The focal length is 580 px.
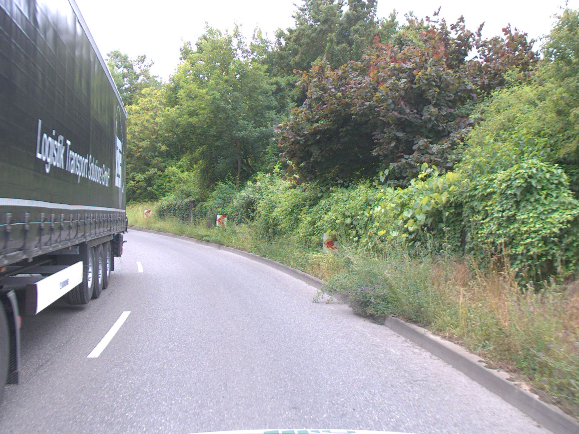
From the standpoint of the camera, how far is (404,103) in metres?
12.5

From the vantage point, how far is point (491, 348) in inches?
235

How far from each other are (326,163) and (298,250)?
2399 millimetres

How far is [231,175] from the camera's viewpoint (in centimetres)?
3085

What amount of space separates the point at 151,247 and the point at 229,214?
15.1ft

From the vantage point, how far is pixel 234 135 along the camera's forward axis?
2881 cm

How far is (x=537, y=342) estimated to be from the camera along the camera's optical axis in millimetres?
5117

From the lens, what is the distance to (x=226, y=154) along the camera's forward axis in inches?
1211

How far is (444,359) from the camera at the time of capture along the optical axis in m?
6.33

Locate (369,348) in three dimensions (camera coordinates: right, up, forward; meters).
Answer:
(0.94, -1.47, 6.89)

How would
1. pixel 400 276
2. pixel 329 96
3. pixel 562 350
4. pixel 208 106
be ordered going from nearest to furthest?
pixel 562 350, pixel 400 276, pixel 329 96, pixel 208 106

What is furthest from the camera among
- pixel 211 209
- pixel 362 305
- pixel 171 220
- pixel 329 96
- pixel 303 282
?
pixel 171 220

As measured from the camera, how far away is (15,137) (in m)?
4.16

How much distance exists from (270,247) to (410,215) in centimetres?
857

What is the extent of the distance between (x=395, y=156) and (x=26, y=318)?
402 inches

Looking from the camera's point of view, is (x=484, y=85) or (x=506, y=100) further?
(x=484, y=85)

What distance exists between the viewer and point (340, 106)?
590 inches

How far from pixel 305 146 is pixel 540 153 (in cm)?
862

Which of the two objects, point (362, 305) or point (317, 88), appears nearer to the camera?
point (362, 305)

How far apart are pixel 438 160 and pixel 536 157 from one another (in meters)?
3.81

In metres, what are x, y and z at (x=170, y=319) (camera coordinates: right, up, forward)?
(-1.77, -1.46, 8.70)

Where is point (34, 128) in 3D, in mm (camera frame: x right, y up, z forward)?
(-2064, 681, 4686)

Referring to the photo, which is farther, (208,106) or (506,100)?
(208,106)
